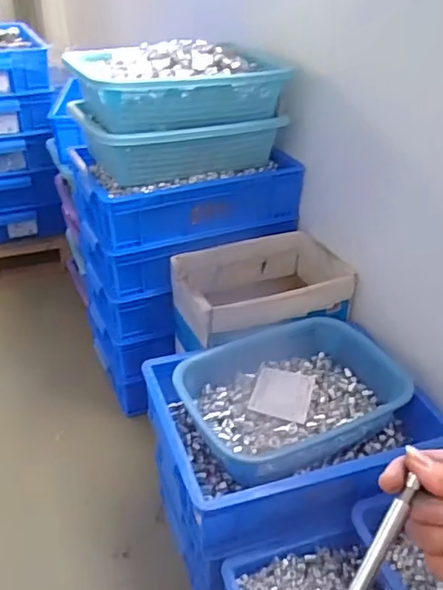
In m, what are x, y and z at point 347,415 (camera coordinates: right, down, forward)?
(0.197, 0.188, 0.878)

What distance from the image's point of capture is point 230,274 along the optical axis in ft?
3.588

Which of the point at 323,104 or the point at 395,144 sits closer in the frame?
the point at 395,144

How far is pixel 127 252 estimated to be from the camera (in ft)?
3.449

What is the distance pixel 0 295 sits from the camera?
5.404ft

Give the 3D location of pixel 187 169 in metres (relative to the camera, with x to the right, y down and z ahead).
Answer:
(-0.064, -0.238, 1.074)

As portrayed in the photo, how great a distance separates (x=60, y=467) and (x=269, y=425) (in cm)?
51.4

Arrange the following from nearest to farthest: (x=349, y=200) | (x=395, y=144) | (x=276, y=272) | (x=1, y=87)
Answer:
1. (x=395, y=144)
2. (x=349, y=200)
3. (x=276, y=272)
4. (x=1, y=87)

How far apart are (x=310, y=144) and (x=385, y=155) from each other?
0.182 m

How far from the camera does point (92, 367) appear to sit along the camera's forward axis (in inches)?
57.61

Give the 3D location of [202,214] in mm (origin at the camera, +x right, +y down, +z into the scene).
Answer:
(-36, -155, 1091)

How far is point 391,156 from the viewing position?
101.3 centimetres

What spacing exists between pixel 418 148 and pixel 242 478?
2.016 ft

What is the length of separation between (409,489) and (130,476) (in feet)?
2.786

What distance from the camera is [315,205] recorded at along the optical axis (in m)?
1.170

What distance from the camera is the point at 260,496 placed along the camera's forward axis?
73.3 centimetres

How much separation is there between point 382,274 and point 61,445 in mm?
746

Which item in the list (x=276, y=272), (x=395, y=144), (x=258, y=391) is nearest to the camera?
(x=258, y=391)

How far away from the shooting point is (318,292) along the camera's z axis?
3.332 feet

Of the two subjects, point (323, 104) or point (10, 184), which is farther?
point (10, 184)

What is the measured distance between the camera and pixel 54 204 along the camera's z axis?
166.7 cm

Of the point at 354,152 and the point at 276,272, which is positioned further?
the point at 276,272

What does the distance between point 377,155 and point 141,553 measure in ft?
2.742
